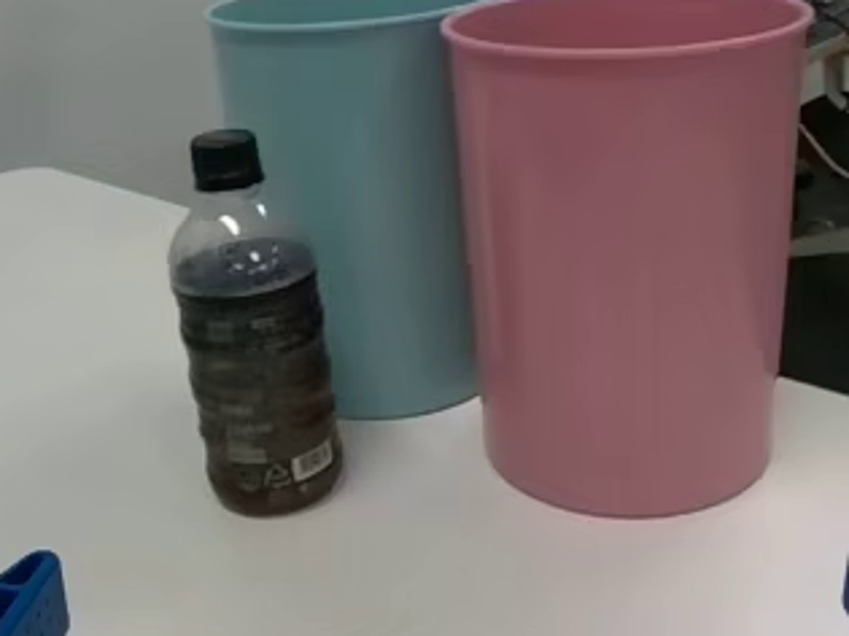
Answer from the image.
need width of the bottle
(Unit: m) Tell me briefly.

From the image, the width of the bottle is estimated at 0.065 m.

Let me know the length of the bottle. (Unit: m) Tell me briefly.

Lengthwise, the bottle comes in at around 0.187 m.

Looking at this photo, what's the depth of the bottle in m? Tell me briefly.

From the lens, the bottle is about 0.476 m away.

